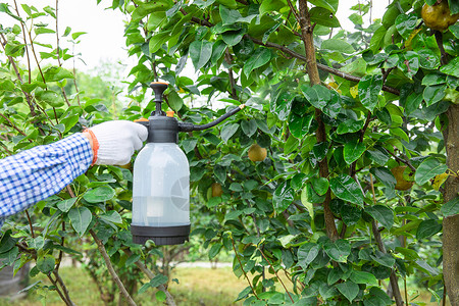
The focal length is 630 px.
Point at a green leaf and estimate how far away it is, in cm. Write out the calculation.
Location: (369, 90)
Edges: (366, 108), (372, 75)
Apparent size = sqrt((372 - 366)^2 + (108 - 75)^2) = 34 px
Physical size: about 6.0 cm
Distance from the camera = focal length * physical size / apparent size = 630 * 6.0 / 34 = 111.2 cm
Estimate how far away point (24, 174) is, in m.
1.181
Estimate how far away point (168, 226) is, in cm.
118.6
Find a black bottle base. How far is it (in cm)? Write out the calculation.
Location: (160, 235)
Edges: (133, 235), (189, 235)
Apparent size = 189 - 133 = 56 px
Physical size: about 10.5 cm
Distance from the camera = focal length * physical size / apparent size = 630 * 10.5 / 56 = 118.1 cm
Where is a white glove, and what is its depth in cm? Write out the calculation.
Location: (116, 141)
Edges: (93, 150), (147, 130)
Apparent size = sqrt((147 - 93)^2 + (150 - 130)^2) = 58 px
Physical size: about 11.6 cm
Distance from the camera = focal length * physical size / apparent size = 630 * 11.6 / 58 = 126.0 cm
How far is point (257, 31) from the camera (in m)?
1.266
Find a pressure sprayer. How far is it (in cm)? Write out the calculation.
Location: (163, 177)
Edges: (155, 243), (165, 84)
Apparent size = sqrt((165 - 155)^2 + (243 - 84)^2) = 159 px
Physical size: about 31.1 cm
Distance from the camera = focal length * physical size / apparent size = 630 * 31.1 / 159 = 123.2 cm
